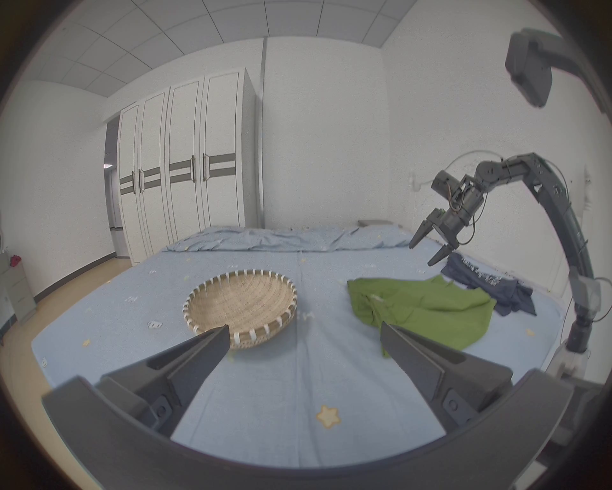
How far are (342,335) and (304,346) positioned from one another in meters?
0.09

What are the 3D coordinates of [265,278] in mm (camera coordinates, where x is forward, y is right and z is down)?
(492, -122, 100)

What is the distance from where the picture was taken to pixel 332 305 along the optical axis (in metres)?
0.45

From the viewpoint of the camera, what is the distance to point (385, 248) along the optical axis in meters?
0.93

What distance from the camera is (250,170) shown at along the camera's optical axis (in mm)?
1522

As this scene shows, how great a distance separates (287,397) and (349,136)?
219.7 centimetres

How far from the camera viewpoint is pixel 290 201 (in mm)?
1870

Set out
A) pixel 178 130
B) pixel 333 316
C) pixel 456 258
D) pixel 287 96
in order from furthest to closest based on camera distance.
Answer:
pixel 287 96, pixel 178 130, pixel 456 258, pixel 333 316

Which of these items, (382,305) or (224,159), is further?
(224,159)

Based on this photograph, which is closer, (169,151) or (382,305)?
(382,305)

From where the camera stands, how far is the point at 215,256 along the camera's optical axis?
810mm

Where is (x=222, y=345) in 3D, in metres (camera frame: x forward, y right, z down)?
(0.079, -0.047, 0.057)

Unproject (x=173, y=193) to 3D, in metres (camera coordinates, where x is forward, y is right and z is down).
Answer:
(1.242, -1.227, -0.485)

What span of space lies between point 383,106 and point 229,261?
2.40m

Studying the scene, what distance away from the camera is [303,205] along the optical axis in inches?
74.55

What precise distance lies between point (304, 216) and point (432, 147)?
1455mm

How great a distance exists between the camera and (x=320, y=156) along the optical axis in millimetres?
1749

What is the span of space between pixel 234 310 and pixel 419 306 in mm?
501

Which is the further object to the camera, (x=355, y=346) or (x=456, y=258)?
(x=456, y=258)

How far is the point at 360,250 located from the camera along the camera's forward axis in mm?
907

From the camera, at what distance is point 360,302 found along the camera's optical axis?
40.9 cm

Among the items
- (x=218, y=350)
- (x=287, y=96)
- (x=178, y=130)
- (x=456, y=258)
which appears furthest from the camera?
(x=287, y=96)

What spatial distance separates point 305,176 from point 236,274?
1.59 m
